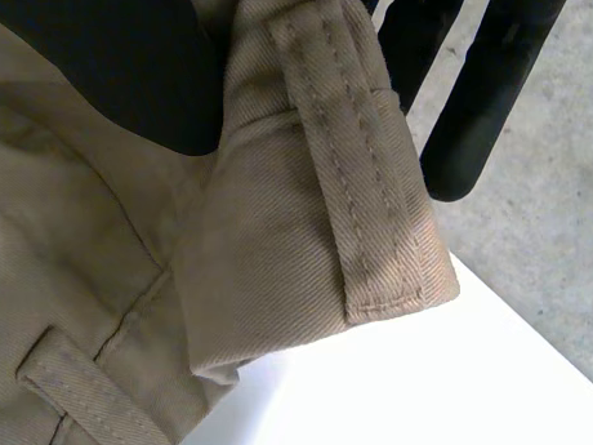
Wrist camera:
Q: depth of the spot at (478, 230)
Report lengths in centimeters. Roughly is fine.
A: Around 57 centimeters.
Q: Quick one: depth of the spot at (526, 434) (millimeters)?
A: Estimated at 373 millimeters.
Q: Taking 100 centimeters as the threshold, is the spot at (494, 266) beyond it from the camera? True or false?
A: false
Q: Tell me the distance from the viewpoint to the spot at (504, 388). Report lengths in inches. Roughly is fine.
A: 16 inches.
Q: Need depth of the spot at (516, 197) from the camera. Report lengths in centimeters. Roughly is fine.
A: Depth: 55 centimeters.
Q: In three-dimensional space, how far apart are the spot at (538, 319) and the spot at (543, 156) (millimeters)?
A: Roughly 179 millimeters in a straight line.
